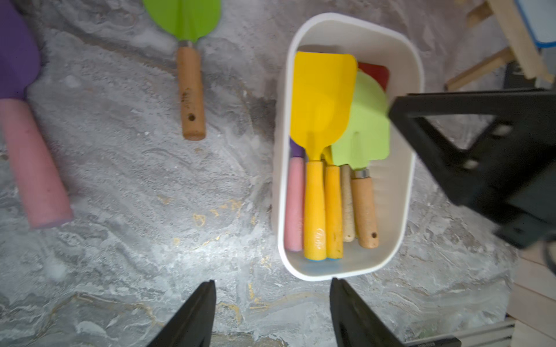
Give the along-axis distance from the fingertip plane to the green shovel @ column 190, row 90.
5 inches more.

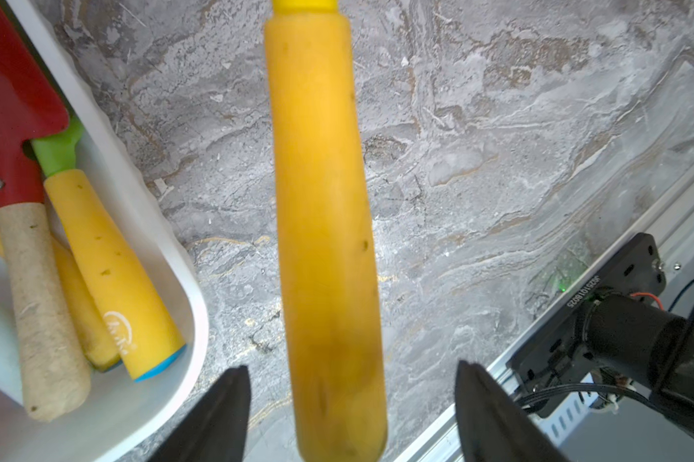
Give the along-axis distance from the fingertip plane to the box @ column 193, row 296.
2 inches more.

